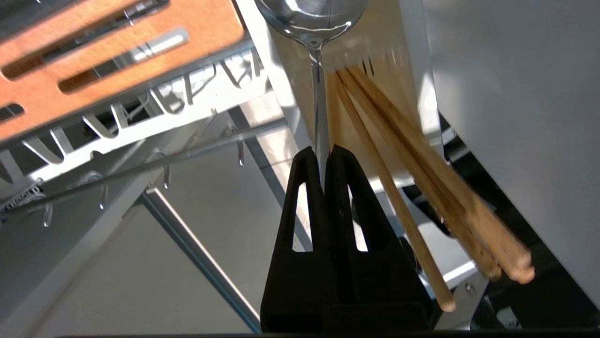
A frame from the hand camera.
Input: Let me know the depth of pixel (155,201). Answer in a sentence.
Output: From the viewpoint of this photo, pixel (155,201) is 46.3cm away.
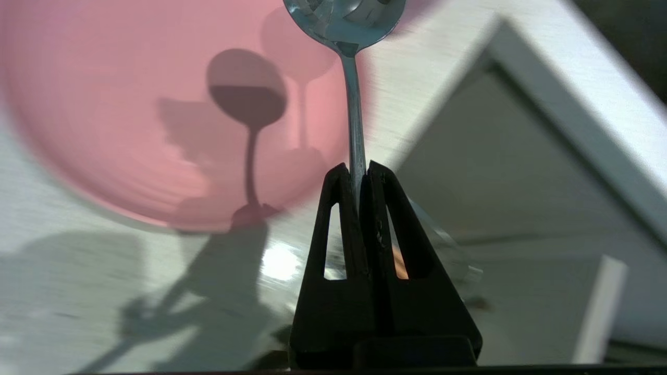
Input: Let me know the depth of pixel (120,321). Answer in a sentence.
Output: From the viewpoint of this photo, pixel (120,321) is 17.3cm away.
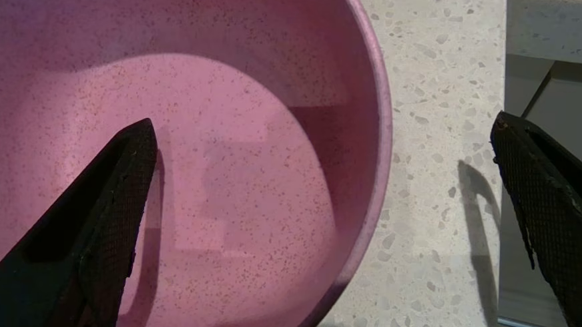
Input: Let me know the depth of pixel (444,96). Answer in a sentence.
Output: From the viewpoint of this photo, pixel (444,96) is 16.4cm away.
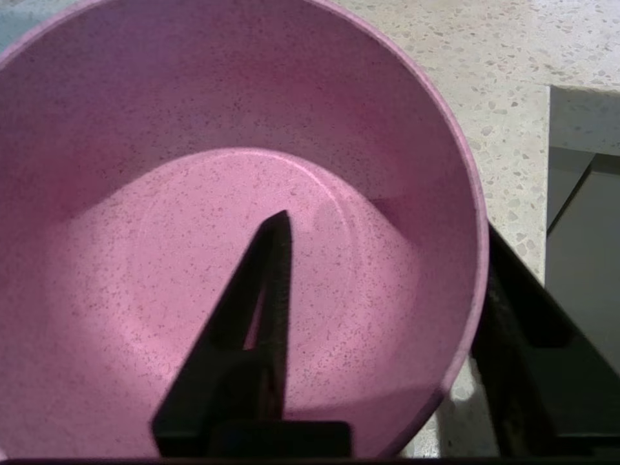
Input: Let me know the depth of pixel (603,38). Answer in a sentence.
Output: From the viewpoint of this photo, pixel (603,38) is 19.2cm away.
